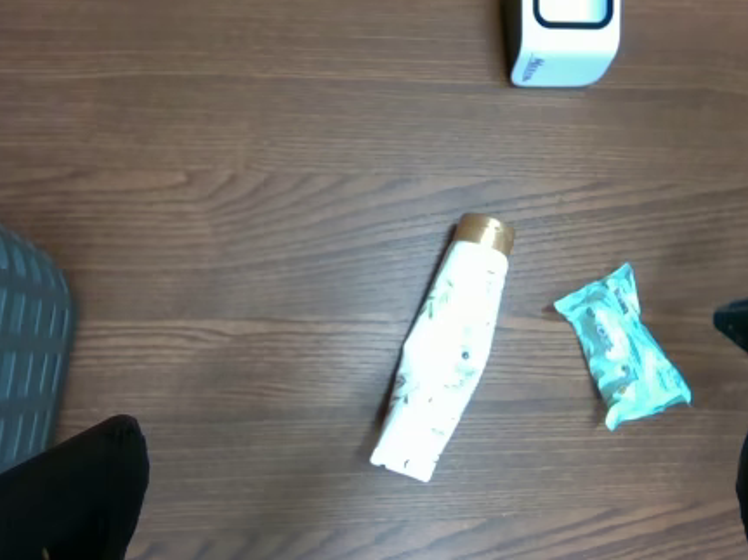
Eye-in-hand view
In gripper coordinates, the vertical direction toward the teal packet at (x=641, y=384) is down.
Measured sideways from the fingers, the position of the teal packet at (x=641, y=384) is 17.3 cm to the right.
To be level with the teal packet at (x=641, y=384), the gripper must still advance 30.1 cm.
